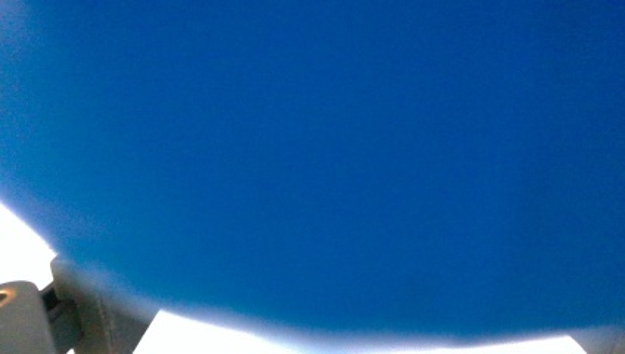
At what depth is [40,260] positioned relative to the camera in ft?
0.56
